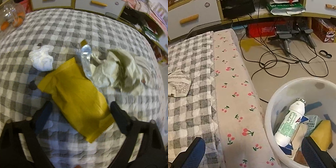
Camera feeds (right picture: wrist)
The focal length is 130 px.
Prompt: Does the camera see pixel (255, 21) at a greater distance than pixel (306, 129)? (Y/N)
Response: Y

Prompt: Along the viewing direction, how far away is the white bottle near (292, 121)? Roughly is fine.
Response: 26 cm

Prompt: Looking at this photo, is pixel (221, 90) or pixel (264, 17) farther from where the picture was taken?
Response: pixel (264, 17)

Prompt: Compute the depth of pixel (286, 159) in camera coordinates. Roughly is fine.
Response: 16 cm

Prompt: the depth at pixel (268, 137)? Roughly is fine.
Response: 19 cm

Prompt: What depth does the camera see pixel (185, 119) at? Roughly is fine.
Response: 21 cm

